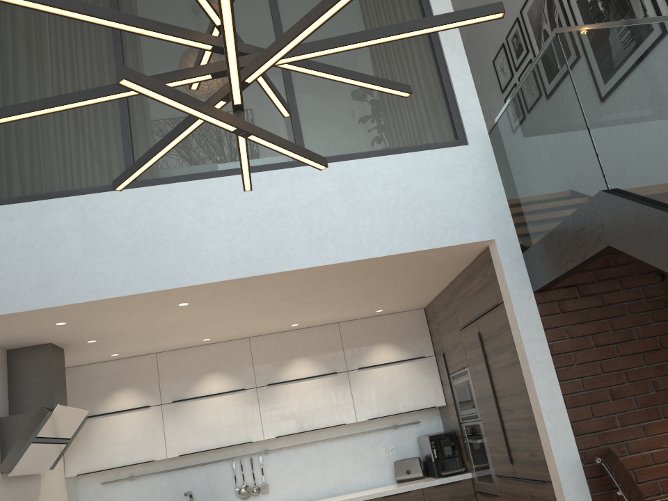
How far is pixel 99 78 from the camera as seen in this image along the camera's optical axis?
425 cm

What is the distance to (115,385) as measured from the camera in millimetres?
5586

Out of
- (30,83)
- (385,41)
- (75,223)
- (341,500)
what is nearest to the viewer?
(385,41)

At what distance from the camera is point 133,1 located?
4.47 m

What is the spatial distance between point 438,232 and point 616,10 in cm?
226

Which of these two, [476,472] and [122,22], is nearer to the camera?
[122,22]

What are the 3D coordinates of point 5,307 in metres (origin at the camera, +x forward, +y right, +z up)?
(3.68, -1.95, -0.34)

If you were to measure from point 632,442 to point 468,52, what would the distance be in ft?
17.0

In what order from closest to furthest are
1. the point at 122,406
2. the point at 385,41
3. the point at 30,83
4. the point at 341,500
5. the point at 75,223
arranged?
the point at 385,41
the point at 75,223
the point at 30,83
the point at 341,500
the point at 122,406

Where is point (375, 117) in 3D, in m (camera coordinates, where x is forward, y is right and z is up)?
(4.34, 0.29, 0.94)

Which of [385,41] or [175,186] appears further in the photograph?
[175,186]

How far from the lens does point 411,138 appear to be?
4314mm

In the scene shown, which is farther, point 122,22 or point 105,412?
point 105,412

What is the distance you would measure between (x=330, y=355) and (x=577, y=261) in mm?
2955

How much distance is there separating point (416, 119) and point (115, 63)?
6.96ft

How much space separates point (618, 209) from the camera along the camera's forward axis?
2947mm

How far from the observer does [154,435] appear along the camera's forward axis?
5.48m

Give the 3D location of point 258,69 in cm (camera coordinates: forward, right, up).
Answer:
(127, -15, 37)

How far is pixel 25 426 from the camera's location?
423cm

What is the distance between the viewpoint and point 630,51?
277 cm

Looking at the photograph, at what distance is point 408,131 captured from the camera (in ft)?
14.2

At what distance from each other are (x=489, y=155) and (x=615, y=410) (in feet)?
6.04

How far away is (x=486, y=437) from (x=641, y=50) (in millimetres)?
3159
